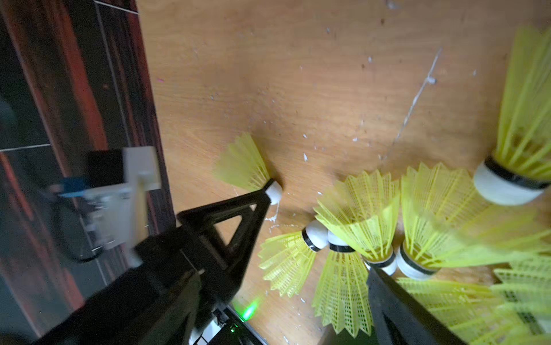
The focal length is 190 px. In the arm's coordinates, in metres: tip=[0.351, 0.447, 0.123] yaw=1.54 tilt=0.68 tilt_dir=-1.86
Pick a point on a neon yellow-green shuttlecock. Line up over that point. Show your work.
Neon yellow-green shuttlecock: at (354, 223)
Spot straight below the gripper: (334, 218)
Gap right in the image ≈ 0.015 m
Gap up in the image ≈ 0.000 m
Image right, in the arm's axes = (cos(yaw), sin(yaw)) = (cos(1.54), sin(1.54)) = (0.031, 1.000)
Image up, in the arm's axes = (-sin(yaw), cos(yaw)) = (-1.000, 0.031)
Move = gap right * image right + gap up * image up = 0.015 * (0.031, 1.000) + 0.000 * (-1.000, 0.031) = (0.000, 0.015) m
Goal = tip + move = (0.351, 0.447) + (0.000, 0.015) = (0.351, 0.462) m
Distance to move = sqrt(0.000^2 + 0.015^2) = 0.015 m
Lined up before moving (within 0.02 m)? 0.015 < 0.02, so yes
